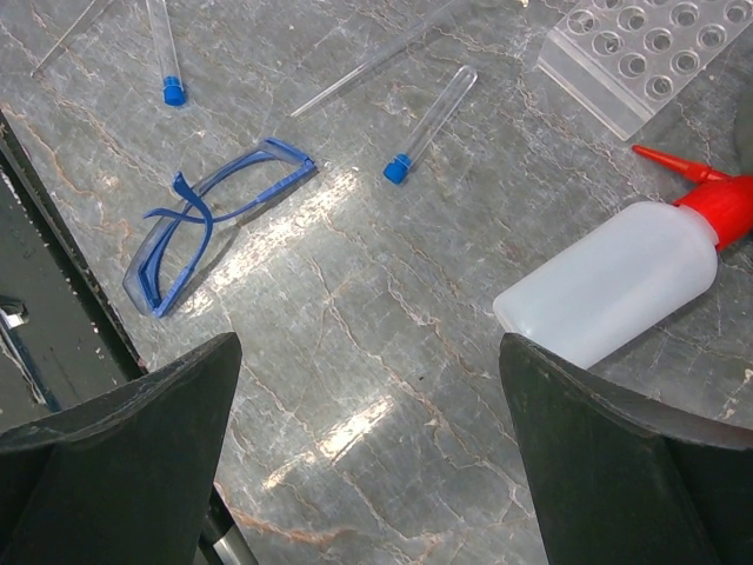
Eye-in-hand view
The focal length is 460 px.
If the white squeeze bottle near (606, 283) were pushed sideways until it fit snugly against the blue-capped tube, which way would it travel in the photo, right or left?
=> left
If the blue-capped tube should be pushed away from the white squeeze bottle near (606, 283), do the fingers go on its left or right side in the camera image?
=> right
